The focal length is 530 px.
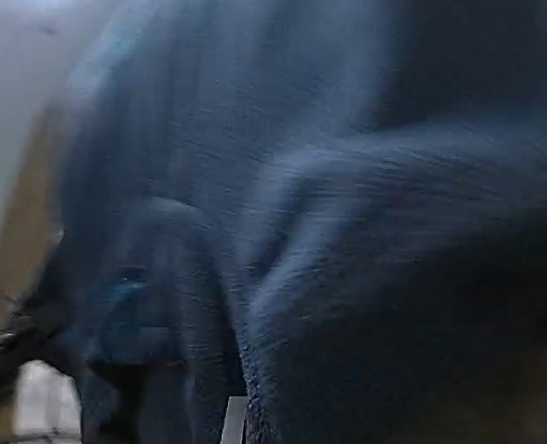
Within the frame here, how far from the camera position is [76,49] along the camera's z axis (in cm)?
216.1

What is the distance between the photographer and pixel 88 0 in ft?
6.147

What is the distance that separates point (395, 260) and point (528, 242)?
26 mm

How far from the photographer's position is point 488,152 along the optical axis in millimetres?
89

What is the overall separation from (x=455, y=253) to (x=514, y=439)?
0.074 m

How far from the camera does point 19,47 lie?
2.153 meters

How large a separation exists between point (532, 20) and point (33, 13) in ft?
7.568

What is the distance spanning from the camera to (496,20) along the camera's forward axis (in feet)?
0.332

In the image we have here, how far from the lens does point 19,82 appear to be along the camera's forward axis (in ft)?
7.860

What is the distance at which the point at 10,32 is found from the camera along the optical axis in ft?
6.779

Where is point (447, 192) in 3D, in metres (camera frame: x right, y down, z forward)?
(0.030, -0.006, 0.087)

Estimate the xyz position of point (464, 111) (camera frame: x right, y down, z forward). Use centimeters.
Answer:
(3.8, -2.3, 9.7)

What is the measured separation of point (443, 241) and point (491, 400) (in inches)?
2.93

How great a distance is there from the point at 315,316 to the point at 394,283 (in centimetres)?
1.5

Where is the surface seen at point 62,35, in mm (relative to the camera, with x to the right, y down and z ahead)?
(-927, -846, 2075)

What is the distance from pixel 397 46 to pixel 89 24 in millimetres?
2211

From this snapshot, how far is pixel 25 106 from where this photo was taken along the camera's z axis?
2.512 metres

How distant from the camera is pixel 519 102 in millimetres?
95
